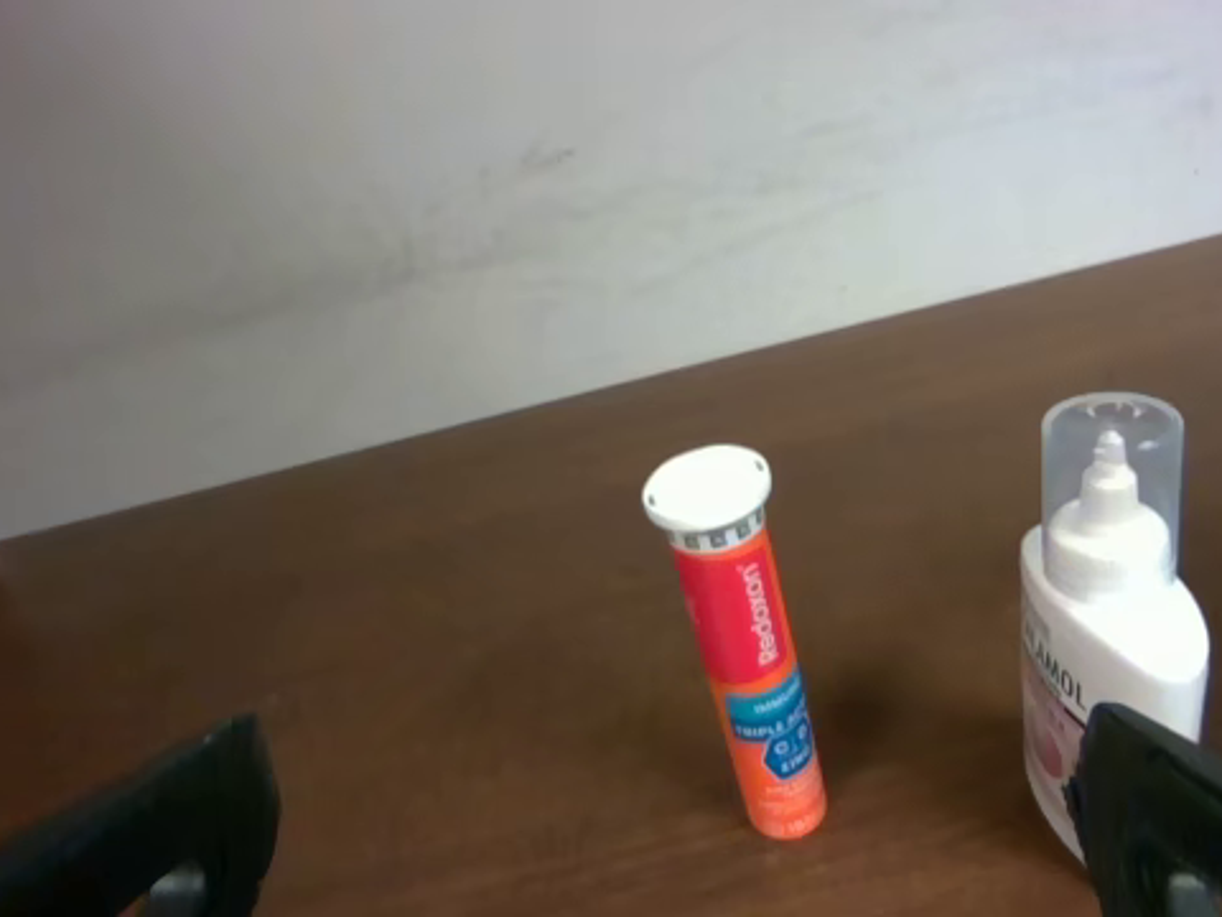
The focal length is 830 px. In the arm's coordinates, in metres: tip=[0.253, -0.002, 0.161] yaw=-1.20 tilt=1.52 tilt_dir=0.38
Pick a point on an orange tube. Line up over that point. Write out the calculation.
Orange tube: at (744, 638)
Where the gripper would land: below the picture
Error right in the picture: about 0.000 m
Error up in the picture: about 0.110 m
Picture right, in the arm's axes = (cos(yaw), sin(yaw)) = (cos(-1.20), sin(-1.20)) = (0.362, -0.932)
Picture up, in the arm's axes = (-sin(yaw), cos(yaw)) = (0.932, 0.362)
Move = error right * picture right + error up * picture up = 0.000 * (0.362, -0.932) + 0.110 * (0.932, 0.362) = (0.103, 0.040) m
Goal = tip + move = (0.253, -0.002) + (0.103, 0.040) = (0.356, 0.038) m
Length of the move = sqrt(0.103^2 + 0.040^2) = 0.110 m
Lined up to begin with (within 0.02 m)? 0.110 >= 0.02, so no
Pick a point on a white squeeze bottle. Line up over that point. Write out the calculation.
White squeeze bottle: at (1113, 625)
Where the gripper would land: below the picture
Error right in the picture: about 0.090 m
Error up in the picture: about 0.088 m
Picture right, in the arm's axes = (cos(yaw), sin(yaw)) = (cos(-1.20), sin(-1.20)) = (0.362, -0.932)
Picture up, in the arm's axes = (-sin(yaw), cos(yaw)) = (0.932, 0.362)
Move = error right * picture right + error up * picture up = 0.090 * (0.362, -0.932) + 0.088 * (0.932, 0.362) = (0.115, -0.052) m
Goal = tip + move = (0.253, -0.002) + (0.115, -0.052) = (0.368, -0.054) m
Length of the move = sqrt(0.115^2 + (-0.052)^2) = 0.126 m
Lined up to begin with (within 0.02 m)? 0.126 >= 0.02, so no
